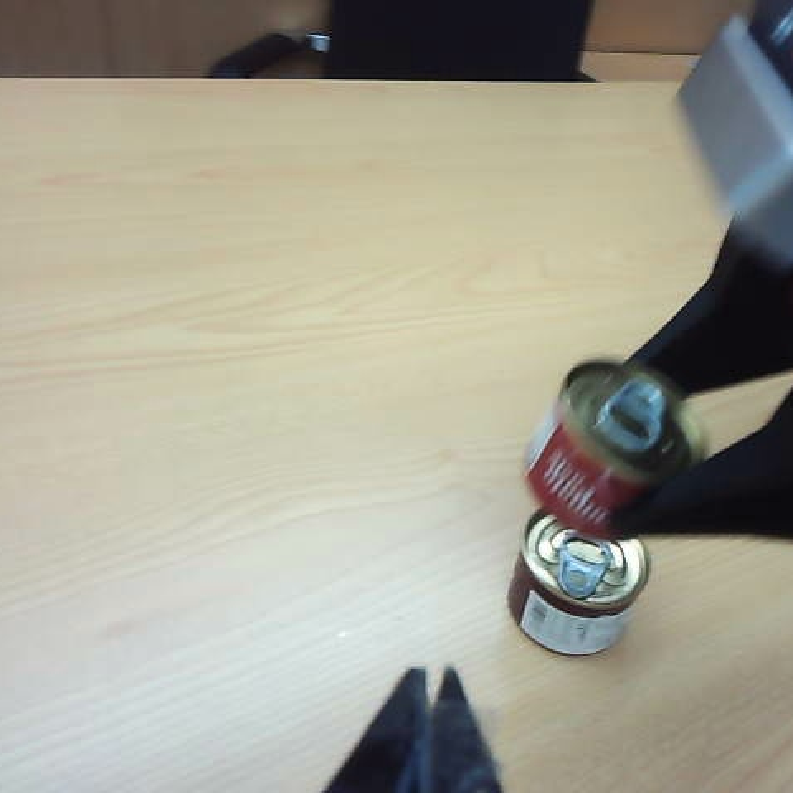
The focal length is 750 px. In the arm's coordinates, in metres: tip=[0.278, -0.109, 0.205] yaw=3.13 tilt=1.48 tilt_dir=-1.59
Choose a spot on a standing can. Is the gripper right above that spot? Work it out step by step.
Standing can: pixel (579, 582)
Where the gripper would land: below the picture
Gap right in the picture ≈ 0.055 m
Gap up in the picture ≈ 0.153 m
Picture right, in the arm's axes = (cos(yaw), sin(yaw)) = (cos(3.13), sin(3.13)) = (-1.000, 0.012)
Picture up, in the arm's axes = (-sin(yaw), cos(yaw)) = (-0.012, -1.000)
Move = gap right × picture right + gap up × picture up = 0.055 × (-1.000, 0.012) + 0.153 × (-0.012, -1.000) = (-0.057, -0.152) m
Target = tip + move = (0.278, -0.109) + (-0.057, -0.152) = (0.221, -0.261) m
Length of the move = √((-0.057)² + (-0.152)²) = 0.162 m
Lined up (within 0.02 m)? 0.162 ≥ 0.02, so no
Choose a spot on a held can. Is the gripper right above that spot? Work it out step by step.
Held can: pixel (610, 448)
Where the gripper would land: below the picture
Gap right in the picture ≈ 0.052 m
Gap up in the picture ≈ 0.149 m
Picture right, in the arm's axes = (cos(yaw), sin(yaw)) = (cos(3.13), sin(3.13)) = (-1.000, 0.012)
Picture up, in the arm's axes = (-sin(yaw), cos(yaw)) = (-0.012, -1.000)
Move = gap right × picture right + gap up × picture up = 0.052 × (-1.000, 0.012) + 0.149 × (-0.012, -1.000) = (-0.054, -0.148) m
Target = tip + move = (0.278, -0.109) + (-0.054, -0.148) = (0.224, -0.257) m
Length of the move = √((-0.054)² + (-0.148)²) = 0.158 m
Lined up (within 0.02 m)? 0.158 ≥ 0.02, so no
